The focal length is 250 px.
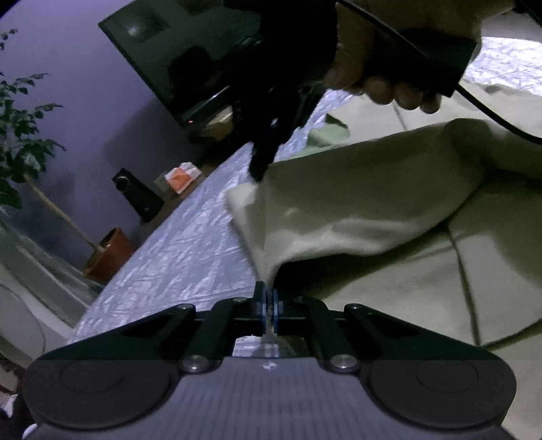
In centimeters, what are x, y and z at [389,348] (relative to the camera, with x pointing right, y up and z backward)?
(3.4, -3.4, -6.2)

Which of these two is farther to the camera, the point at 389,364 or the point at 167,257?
the point at 167,257

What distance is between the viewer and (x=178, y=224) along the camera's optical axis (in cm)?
39.0

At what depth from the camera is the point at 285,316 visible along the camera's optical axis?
10.1cm

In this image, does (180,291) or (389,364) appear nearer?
(389,364)

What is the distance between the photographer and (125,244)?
81.4 centimetres

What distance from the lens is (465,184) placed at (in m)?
0.145

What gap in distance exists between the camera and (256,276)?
21.6 centimetres

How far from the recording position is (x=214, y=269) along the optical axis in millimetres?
256

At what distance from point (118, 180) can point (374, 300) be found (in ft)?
3.408

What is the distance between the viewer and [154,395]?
4.4 centimetres

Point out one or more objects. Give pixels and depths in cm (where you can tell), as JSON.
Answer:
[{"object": "pale green garment", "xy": [355, 209]}, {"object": "quilted bed", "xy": [175, 257], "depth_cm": 32.3}]

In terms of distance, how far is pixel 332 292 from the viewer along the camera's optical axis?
6.54 inches

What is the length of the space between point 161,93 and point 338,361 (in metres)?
1.028

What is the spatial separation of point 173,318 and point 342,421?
6.9 centimetres

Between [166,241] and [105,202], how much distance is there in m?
0.941

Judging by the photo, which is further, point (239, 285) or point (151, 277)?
point (151, 277)

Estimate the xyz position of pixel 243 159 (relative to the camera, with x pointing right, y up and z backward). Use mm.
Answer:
(-44, 121, -412)
